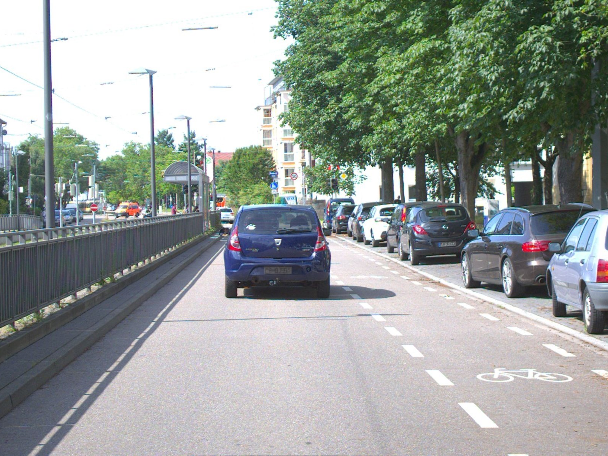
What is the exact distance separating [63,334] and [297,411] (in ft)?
16.2

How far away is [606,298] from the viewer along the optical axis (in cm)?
1430

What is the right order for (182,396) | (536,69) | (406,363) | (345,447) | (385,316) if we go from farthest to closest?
(536,69) > (385,316) > (406,363) > (182,396) > (345,447)

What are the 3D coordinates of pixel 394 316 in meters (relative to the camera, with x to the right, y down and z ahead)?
(1.22, 1.19, 17.64)

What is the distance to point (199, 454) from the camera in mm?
7896

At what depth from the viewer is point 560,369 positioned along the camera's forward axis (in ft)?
39.4

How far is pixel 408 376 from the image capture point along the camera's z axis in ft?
37.7

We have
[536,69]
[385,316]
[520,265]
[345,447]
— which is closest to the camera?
[345,447]

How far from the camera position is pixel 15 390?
9722 mm

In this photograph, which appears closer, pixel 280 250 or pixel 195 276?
pixel 280 250

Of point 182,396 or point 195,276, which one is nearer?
point 182,396

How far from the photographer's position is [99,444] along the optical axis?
8.10 m

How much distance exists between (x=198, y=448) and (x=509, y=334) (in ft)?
25.0

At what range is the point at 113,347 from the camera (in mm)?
13680

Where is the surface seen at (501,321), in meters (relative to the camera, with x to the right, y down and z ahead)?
(2.55, 1.20, 16.93)

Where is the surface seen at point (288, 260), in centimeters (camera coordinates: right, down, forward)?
(-23, 50, 1987)

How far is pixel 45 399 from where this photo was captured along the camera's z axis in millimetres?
10056

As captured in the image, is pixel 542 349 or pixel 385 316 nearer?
pixel 542 349

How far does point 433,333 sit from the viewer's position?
15230 mm

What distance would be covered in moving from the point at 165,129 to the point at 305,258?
503 inches

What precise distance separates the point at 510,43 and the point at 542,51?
0.92 metres

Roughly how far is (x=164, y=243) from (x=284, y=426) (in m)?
20.5

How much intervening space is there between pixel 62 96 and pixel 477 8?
14.8m
